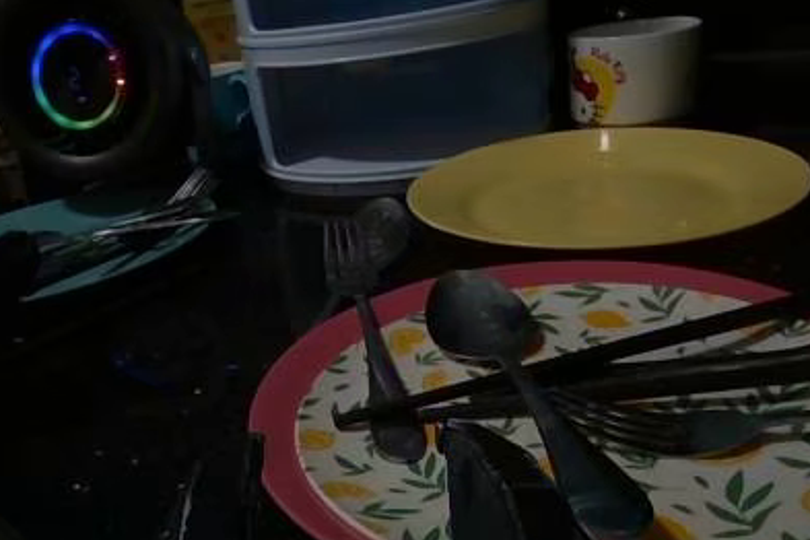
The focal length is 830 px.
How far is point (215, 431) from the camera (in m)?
0.331
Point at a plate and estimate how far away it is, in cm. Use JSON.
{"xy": [590, 188], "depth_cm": 49.6}
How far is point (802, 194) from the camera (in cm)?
39.9
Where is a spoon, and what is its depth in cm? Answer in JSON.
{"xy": [481, 322], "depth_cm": 32.7}
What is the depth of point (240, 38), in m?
0.568
